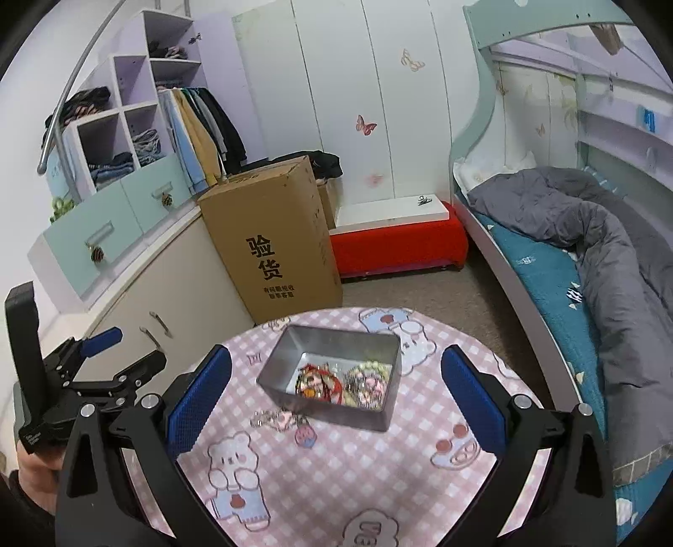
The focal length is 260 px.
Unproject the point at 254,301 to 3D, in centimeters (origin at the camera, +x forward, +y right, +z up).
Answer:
(123.3, -39.8, -13.6)

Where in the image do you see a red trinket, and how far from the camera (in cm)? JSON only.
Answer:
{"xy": [320, 385], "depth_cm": 30.6}

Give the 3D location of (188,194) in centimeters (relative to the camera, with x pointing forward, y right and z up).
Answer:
(102.1, -67.7, 36.7)

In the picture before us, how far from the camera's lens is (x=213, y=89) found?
1119 mm

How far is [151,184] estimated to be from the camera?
2.608ft

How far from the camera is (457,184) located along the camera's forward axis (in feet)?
4.48

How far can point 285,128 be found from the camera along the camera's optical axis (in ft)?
4.47

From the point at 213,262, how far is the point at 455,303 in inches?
48.03

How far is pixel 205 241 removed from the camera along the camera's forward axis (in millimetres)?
1011

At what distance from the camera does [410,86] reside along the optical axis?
1150 mm

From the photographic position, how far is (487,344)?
1.02 meters

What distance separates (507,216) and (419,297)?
2.111 ft

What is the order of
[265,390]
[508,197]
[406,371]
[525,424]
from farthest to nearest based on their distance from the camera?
[508,197] > [406,371] > [265,390] > [525,424]

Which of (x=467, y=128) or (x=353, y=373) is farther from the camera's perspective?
(x=467, y=128)

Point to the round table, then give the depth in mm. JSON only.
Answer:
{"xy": [337, 484], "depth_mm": 205}

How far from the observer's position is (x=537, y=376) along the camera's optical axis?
798 millimetres

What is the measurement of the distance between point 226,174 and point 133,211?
1.984ft

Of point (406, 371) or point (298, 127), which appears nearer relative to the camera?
point (406, 371)

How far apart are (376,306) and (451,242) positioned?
21.78 inches
